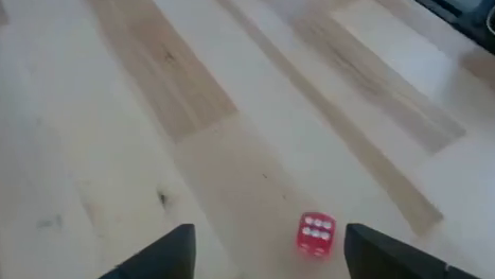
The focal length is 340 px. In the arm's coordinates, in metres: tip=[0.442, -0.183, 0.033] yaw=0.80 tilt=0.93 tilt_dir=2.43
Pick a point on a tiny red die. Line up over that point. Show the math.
Tiny red die: pixel (315, 236)
Going straight down, the gripper lands at: (277, 274)
Offset right in the picture: about 0.016 m
Offset up in the picture: about 0.012 m
Picture right, in the arm's axes = (cos(yaw), sin(yaw)) = (cos(0.80), sin(0.80)) = (0.697, 0.717)
Picture up, in the arm's axes = (-sin(yaw), cos(yaw)) = (-0.717, 0.697)
Move = offset right * picture right + offset up * picture up = 0.016 * (0.697, 0.717) + 0.012 * (-0.717, 0.697) = (0.003, 0.020) m
New position = tip + move = (0.442, -0.183) + (0.003, 0.020) = (0.445, -0.163) m
Length of the move = sqrt(0.003^2 + 0.020^2) = 0.02022 m
Lined up already (within 0.02 m)? 0.02022 >= 0.02, so no
